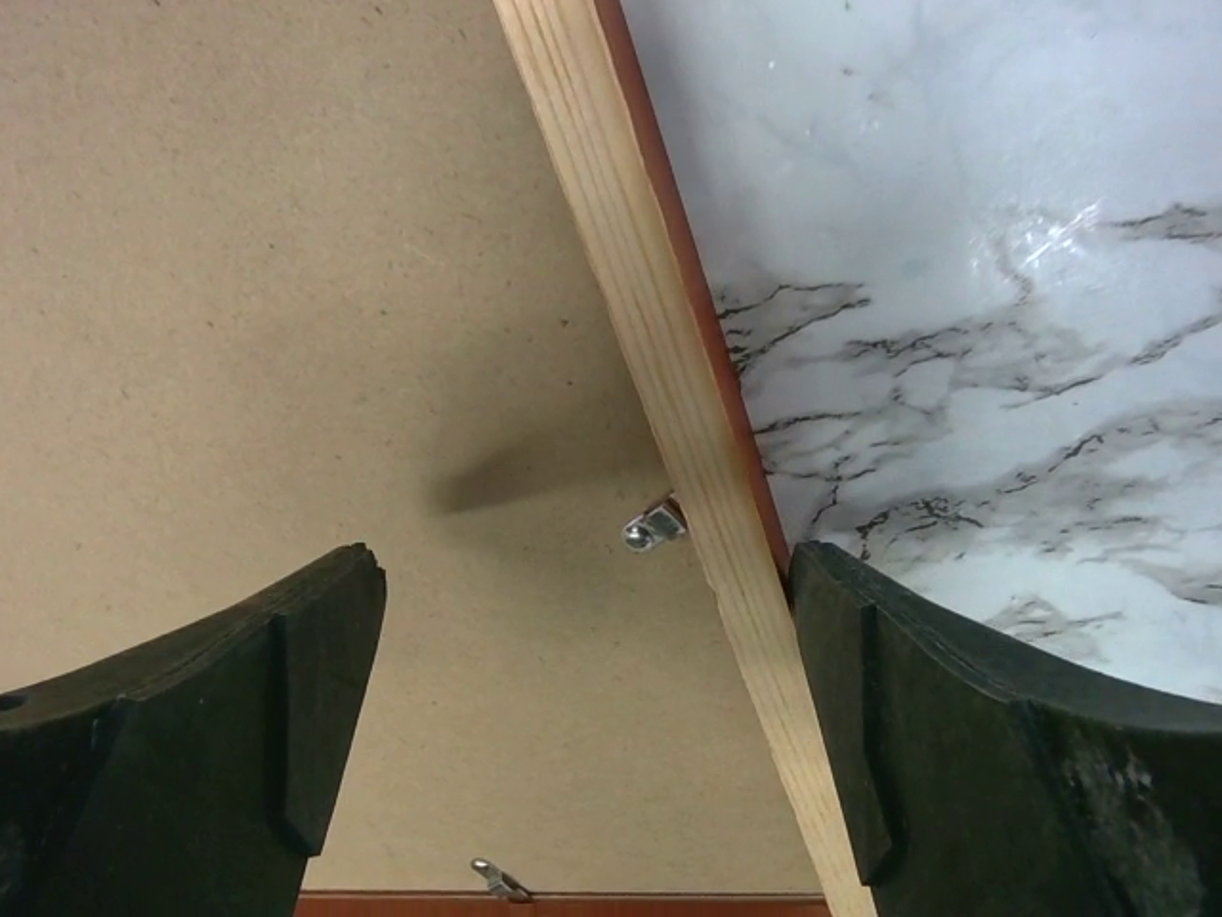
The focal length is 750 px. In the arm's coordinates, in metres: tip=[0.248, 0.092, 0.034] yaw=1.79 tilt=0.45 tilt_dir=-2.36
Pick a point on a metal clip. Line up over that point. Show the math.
Metal clip: at (503, 887)
Where the gripper would land: (608, 514)
Error right in the picture ≈ -0.036 m
Error up in the picture ≈ -0.144 m
Picture right, in the arm's axes = (cos(yaw), sin(yaw)) = (cos(1.79), sin(1.79)) = (-0.217, 0.976)
Picture up, in the arm's axes = (-sin(yaw), cos(yaw)) = (-0.976, -0.217)
Move = error right × picture right + error up × picture up = -0.036 × (-0.217, 0.976) + (-0.144) × (-0.976, -0.217) = (0.148, -0.004) m
Goal = tip + move = (0.248, 0.092) + (0.148, -0.004) = (0.396, 0.088) m
Distance to move = √(0.148² + (-0.004)²) = 0.148 m
Lined up before the move (within 0.02 m)? 0.148 ≥ 0.02, so no
